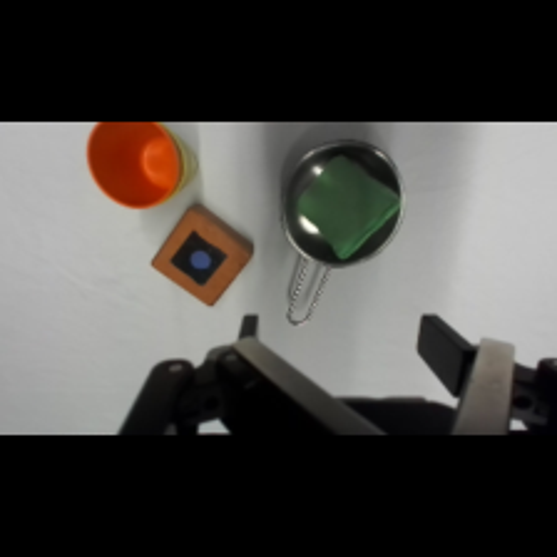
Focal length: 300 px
Ranking the objects by how close they appear to the image's bottom edge, closest first, does the block at (x=205, y=257) rank above the orange cup?
Yes.
The orange cup would end up on which side, left or right, if the picture were turned through 360°?
Left.
